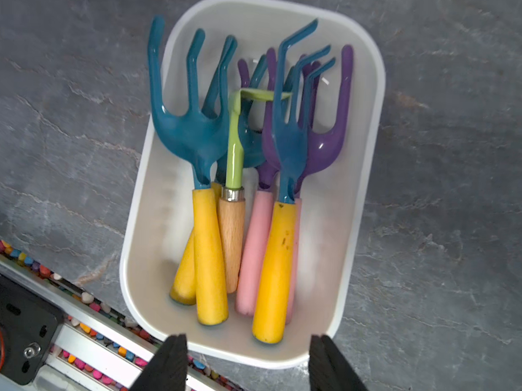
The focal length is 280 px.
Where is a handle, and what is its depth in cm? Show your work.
Position in the image: (275, 276)
Endpoints: (266, 342), (287, 203)
Size in pixels = √((287 − 266)² + (342 − 203)²) = 141 px
Physical size ≈ 10.1 cm
Depth = focal length × physical size ÷ size in pixels = 280 × 10.1 ÷ 141 = 20.1 cm
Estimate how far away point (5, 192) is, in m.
0.282
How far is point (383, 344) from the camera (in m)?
0.261
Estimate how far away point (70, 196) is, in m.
0.279
